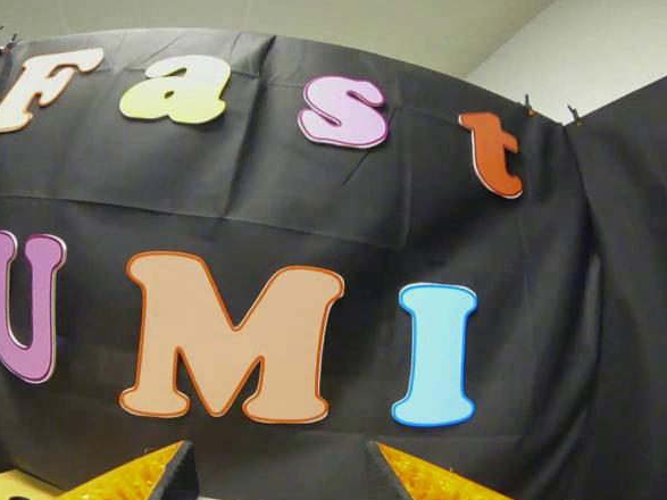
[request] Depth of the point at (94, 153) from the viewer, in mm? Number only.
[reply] 537
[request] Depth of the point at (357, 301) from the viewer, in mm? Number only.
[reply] 598
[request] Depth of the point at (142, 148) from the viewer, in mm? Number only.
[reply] 560
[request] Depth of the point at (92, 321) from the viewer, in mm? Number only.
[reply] 474
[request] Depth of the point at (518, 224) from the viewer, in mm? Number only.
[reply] 747
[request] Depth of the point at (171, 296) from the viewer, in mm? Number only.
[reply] 504
